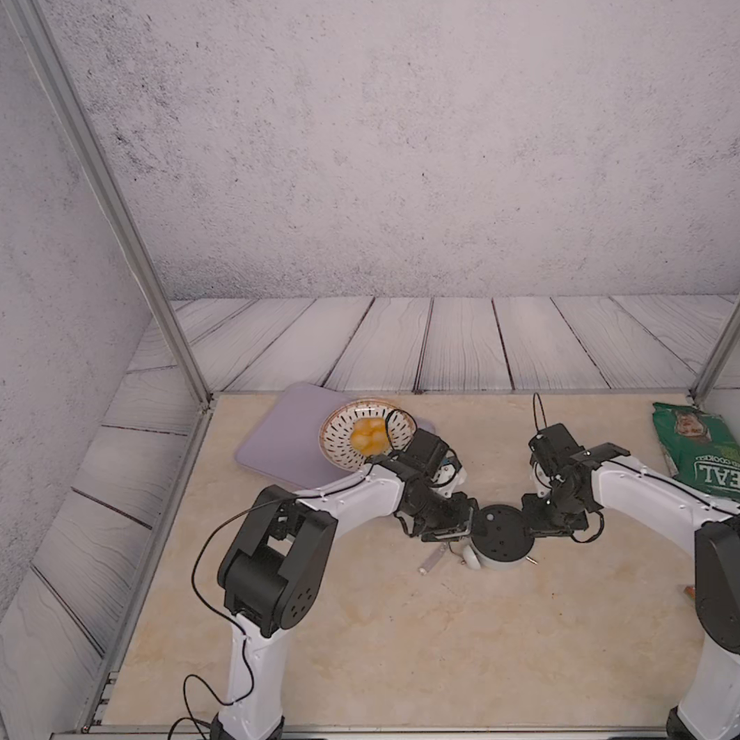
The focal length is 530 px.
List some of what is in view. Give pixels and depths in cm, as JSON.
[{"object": "green snack bag", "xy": [704, 454], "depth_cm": 106.0}]
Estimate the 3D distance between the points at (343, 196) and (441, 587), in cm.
71.0
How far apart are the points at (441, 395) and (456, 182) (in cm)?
48.6
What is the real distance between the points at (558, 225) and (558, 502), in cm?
52.0
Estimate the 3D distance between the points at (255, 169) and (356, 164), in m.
0.170
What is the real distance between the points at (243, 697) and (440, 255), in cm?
79.9
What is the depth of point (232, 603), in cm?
55.8
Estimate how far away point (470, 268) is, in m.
1.032
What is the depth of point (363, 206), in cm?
94.0
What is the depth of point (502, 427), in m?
1.168
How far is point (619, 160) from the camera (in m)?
0.882
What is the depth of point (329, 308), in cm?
109.9
